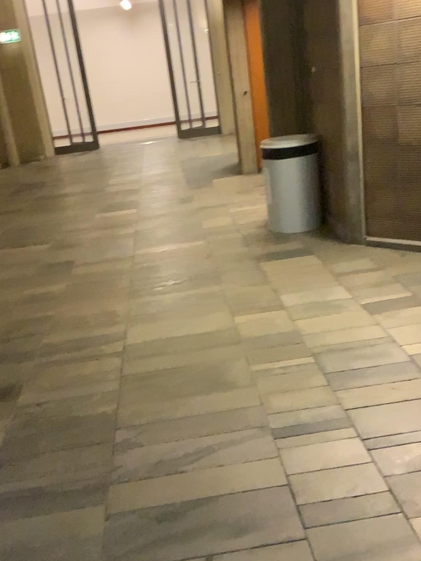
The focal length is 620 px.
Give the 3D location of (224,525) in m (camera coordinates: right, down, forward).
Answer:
(0.04, 0.74, 1.90)

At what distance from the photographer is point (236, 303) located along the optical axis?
360 centimetres

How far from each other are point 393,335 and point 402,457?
967 millimetres

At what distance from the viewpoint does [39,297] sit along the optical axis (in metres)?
4.08

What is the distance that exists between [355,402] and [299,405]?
219mm

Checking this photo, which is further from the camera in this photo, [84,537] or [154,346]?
[154,346]

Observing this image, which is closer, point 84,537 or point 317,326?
point 84,537

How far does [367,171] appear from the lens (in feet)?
13.7

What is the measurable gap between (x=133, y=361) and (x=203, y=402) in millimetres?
568

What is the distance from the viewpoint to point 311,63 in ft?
15.6

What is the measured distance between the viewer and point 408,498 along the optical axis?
190 cm

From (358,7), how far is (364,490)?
3.04m

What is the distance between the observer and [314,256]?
13.9ft

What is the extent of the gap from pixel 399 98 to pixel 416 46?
327 millimetres

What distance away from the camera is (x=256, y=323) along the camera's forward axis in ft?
10.8

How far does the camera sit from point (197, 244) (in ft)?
15.8

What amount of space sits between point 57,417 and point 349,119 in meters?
2.73

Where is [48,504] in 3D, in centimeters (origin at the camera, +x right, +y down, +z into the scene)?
(-54, 75, 210)

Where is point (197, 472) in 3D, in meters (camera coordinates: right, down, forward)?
(-0.04, 0.67, 2.16)

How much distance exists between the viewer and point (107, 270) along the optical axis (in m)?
4.45
